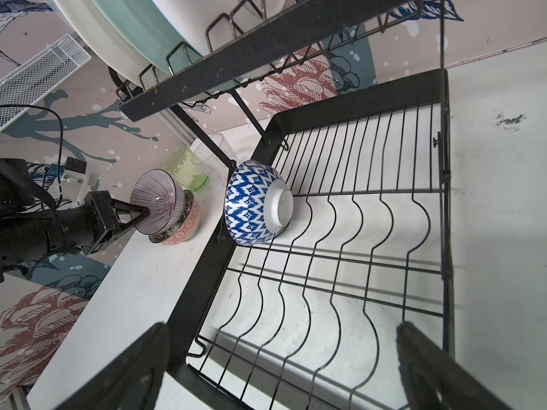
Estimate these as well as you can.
Width across the blue-and-white bowl at (x=250, y=202), please.
[1] 6.4 inches
[2] 3.6 inches
[3] 11.3 inches

[2]

The blue-and-white bowl at (x=250, y=202) is how far from the camera?
[1] 2.8 inches
[2] 5.6 inches
[3] 11.1 inches
[4] 1.4 inches

[3]

